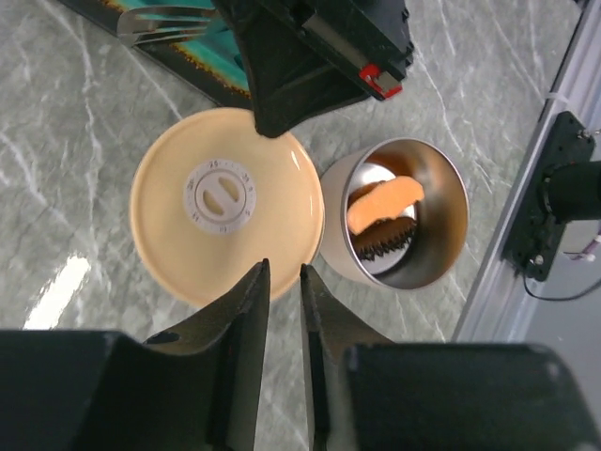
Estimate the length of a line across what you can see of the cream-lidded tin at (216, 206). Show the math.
True size ≈ 11.0 cm
Opposite edges: (129, 214), (321, 197)
Size in the image = √((321 - 129)² + (214 - 197)²) = 193 px
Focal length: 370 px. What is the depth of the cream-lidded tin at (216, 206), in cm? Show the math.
Distance from the camera = focal length · true size / size in the image = 370 · 11.0 / 193 = 21.1 cm
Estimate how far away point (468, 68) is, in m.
0.382
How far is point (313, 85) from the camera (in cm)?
17.5
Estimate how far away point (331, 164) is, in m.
0.318
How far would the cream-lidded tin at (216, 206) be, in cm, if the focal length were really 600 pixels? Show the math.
Distance from the camera = focal length · true size / size in the image = 600 · 11.0 / 193 = 34.2 cm
